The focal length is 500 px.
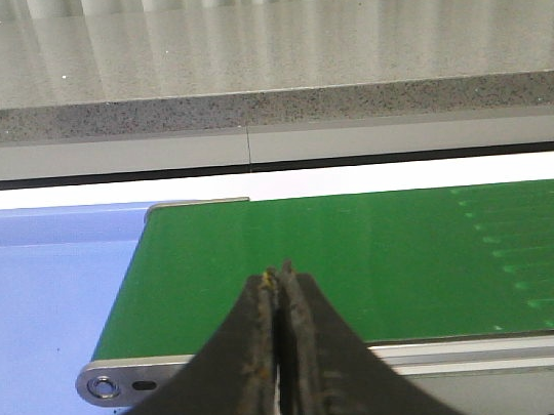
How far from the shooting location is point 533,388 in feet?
0.853

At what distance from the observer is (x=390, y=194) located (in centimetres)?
36.8

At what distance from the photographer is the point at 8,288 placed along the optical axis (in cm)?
40.8

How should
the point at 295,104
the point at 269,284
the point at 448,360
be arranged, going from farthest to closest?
the point at 295,104, the point at 448,360, the point at 269,284

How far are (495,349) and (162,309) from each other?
171 millimetres

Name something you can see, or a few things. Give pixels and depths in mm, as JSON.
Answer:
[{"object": "pale blue tray", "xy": [28, 296], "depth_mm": 397}]

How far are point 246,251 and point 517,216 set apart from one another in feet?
0.585

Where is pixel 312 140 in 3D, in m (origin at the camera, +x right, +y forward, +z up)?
(0.039, 0.556, 0.074)

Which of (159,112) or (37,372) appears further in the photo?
(159,112)

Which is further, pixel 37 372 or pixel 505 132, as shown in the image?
pixel 505 132

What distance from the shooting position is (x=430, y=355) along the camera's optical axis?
9.66 inches

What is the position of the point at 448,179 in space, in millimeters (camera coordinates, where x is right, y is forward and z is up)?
(173, 508, 28)

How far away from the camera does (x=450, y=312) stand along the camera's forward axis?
0.261 meters

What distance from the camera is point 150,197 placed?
0.523m

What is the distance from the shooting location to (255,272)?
0.992ft

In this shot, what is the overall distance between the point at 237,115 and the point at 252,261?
257 millimetres

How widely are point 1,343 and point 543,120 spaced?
551mm

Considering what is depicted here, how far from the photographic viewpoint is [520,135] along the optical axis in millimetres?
559
